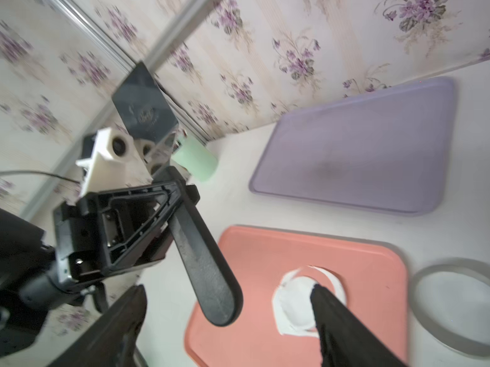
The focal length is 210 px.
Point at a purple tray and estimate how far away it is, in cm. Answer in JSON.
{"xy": [358, 152], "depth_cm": 42.6}
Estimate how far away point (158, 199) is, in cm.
19.2
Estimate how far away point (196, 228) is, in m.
0.17
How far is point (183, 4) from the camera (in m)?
0.56
